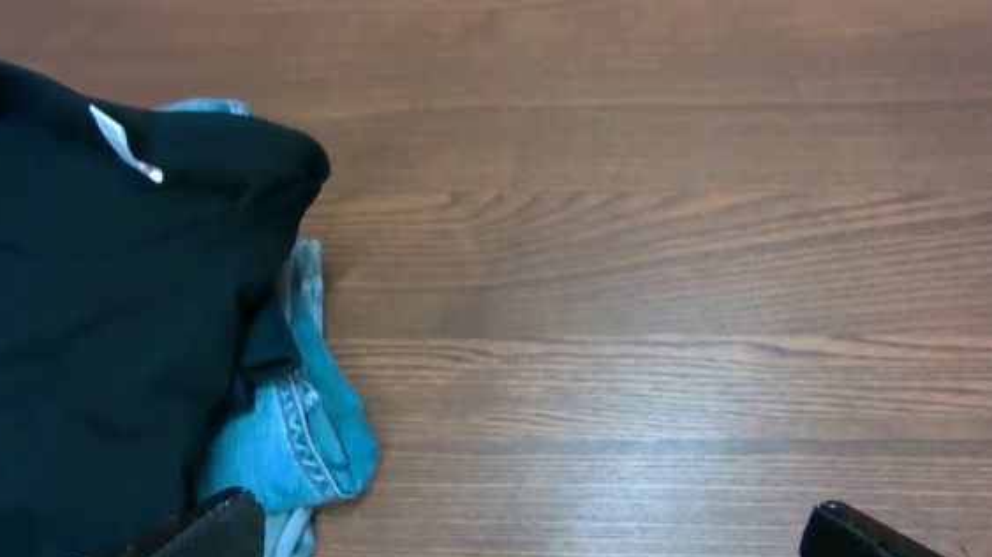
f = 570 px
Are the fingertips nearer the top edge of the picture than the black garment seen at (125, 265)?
No.
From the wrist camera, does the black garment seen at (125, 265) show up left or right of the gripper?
Left.
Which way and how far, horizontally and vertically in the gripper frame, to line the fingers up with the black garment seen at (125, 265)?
Left: 19.3 centimeters, then down: 2.2 centimeters.
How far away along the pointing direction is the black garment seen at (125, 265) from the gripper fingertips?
Approximately 17.9 centimeters.
